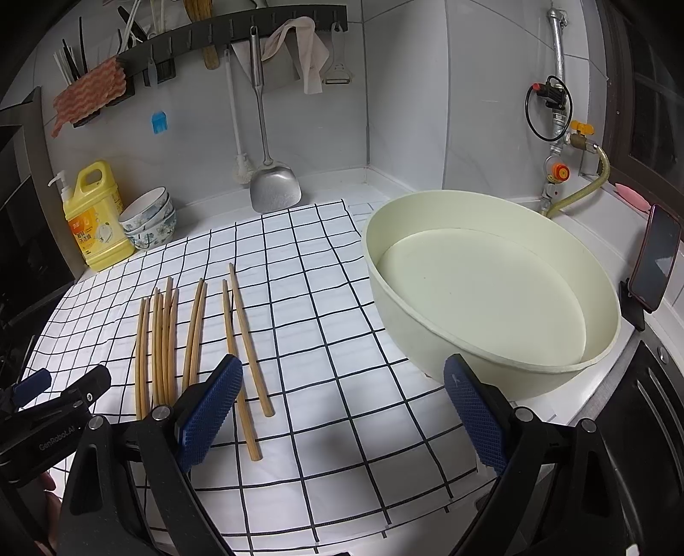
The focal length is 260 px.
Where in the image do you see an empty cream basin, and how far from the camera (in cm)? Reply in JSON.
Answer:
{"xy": [491, 291], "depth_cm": 26.1}

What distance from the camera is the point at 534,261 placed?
11.50 inches

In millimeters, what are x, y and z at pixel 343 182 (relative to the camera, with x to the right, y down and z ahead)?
(-1, -249, 566)

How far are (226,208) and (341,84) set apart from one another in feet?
1.203

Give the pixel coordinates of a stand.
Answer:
(631,308)

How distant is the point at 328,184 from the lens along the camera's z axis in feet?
1.832

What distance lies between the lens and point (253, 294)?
12.07 inches

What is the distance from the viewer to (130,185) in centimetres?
39.0

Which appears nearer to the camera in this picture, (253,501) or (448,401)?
(253,501)

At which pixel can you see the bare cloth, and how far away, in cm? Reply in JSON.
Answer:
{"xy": [342, 385], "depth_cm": 21.3}

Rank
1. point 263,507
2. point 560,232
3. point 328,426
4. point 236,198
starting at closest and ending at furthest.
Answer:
point 263,507 < point 328,426 < point 560,232 < point 236,198

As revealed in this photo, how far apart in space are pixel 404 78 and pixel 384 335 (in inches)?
16.40

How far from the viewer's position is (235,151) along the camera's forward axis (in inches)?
17.61

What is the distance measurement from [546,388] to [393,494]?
129 mm

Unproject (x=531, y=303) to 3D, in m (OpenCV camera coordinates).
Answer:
(0.213, 0.013, 0.242)

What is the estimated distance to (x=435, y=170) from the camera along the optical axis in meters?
0.361

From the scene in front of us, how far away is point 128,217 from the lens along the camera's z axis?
1.201 feet

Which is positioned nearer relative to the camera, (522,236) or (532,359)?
(532,359)

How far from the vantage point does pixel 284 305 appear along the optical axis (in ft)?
0.953

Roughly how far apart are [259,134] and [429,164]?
13.19 inches
